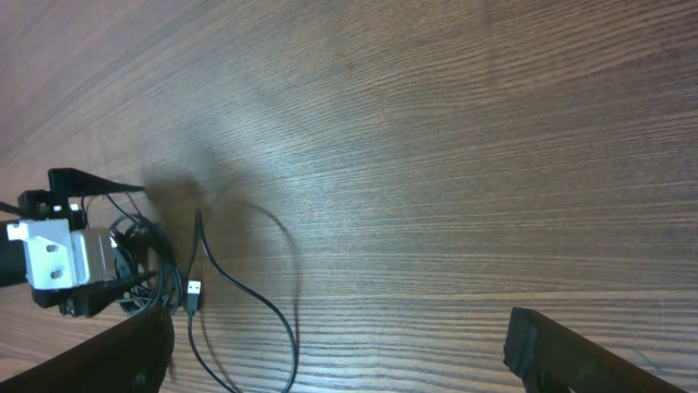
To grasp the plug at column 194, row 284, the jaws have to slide left.
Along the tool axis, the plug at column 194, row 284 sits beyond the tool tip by 21.4 cm.
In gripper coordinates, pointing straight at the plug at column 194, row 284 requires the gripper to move down.
